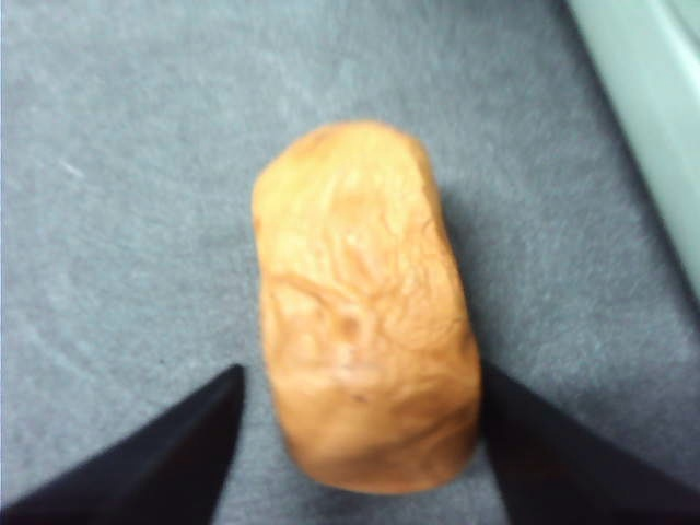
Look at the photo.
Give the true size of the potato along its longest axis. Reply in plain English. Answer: My estimate is 87mm.
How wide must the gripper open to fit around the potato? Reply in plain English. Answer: 46mm or so.
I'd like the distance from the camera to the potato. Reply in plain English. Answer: Estimated at 103mm.
